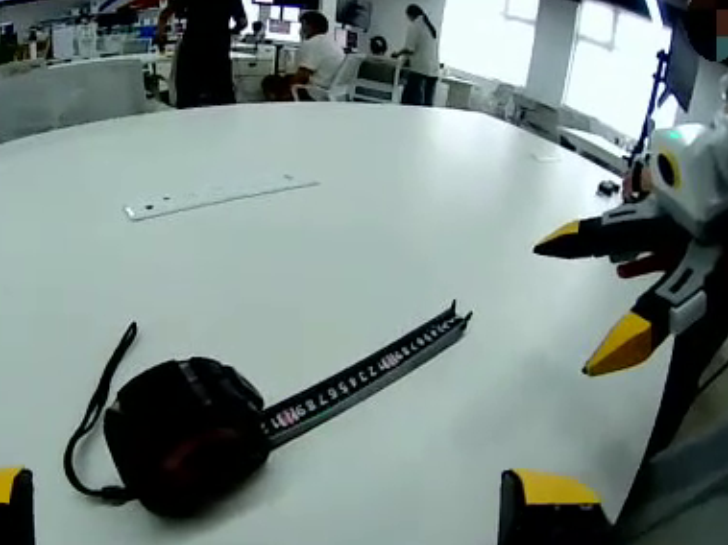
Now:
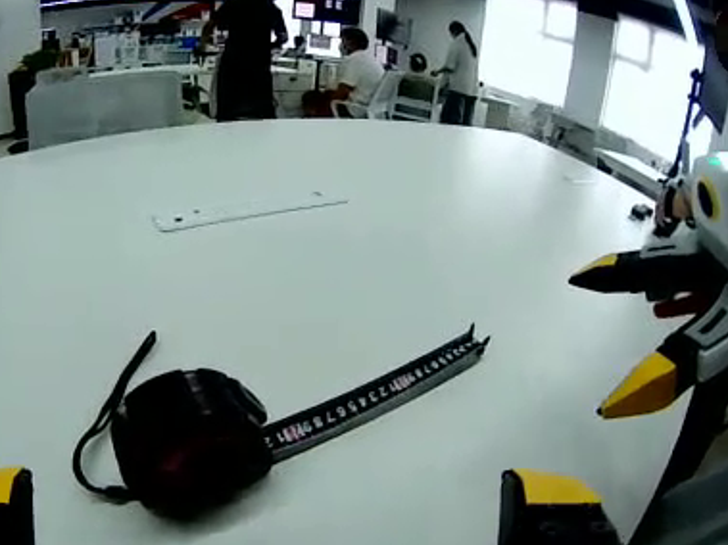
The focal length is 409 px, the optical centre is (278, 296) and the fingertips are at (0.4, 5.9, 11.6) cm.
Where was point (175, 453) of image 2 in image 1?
[178, 449]
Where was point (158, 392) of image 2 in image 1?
[153, 385]
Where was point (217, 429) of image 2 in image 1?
[219, 420]
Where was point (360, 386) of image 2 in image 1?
[349, 367]
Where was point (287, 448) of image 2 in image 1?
[282, 433]
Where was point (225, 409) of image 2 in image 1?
[225, 399]
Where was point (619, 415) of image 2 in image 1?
[603, 372]
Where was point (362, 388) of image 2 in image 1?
[351, 368]
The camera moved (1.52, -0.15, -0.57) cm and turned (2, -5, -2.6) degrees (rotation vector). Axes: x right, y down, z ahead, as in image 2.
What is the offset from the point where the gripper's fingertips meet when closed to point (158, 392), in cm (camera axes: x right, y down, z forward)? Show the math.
In image 1: (153, 385)
Lens distortion: small
With the camera's turn undone = (153, 385) rotated by (-2, 5, 2.6) degrees = (186, 393)
Parallax in x = 186 - 158 = 28 px
Pixels from centre = 186 - 278 = -92 px
Depth = (focal length × move right - pixels from centre × move ahead) / parallax = (409 × 1.52 - (-92) × (-0.57)) / 28 = (621.68 - 52.44) / 28 = 569.24 / 28 = 20.3 cm
Right of the camera ≈ -6.3 cm
Down from the camera ≈ 5.0 cm
Offset = (right, down, depth) - fingertips = (-6.3, 5.0, 20.3) - (0.4, 5.9, 11.6) = (-6.7, -0.9, 8.7) cm
Would closing now pinch that exact spot? no
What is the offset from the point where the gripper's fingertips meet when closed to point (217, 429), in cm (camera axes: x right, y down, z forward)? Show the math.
In image 1: (219, 420)
Lens distortion: small
With the camera's turn undone = (219, 420) rotated by (-2, 5, 2.6) degrees = (249, 433)
Parallax in x = 249 - 217 = 32 px
Pixels from centre = 249 - 278 = -29 px
Depth = (focal length × move right - pixels from centre × move ahead) / parallax = (409 × 1.52 - (-29) × (-0.57)) / 32 = (621.68 - 16.53) / 32 = 605.15 / 32 = 18.9 cm
Right of the camera ≈ -2.9 cm
Down from the camera ≈ 6.4 cm
Offset = (right, down, depth) - fingertips = (-2.9, 6.4, 18.9) - (0.4, 5.9, 11.6) = (-3.3, 0.5, 7.3) cm
Would closing now pinch that exact spot? no
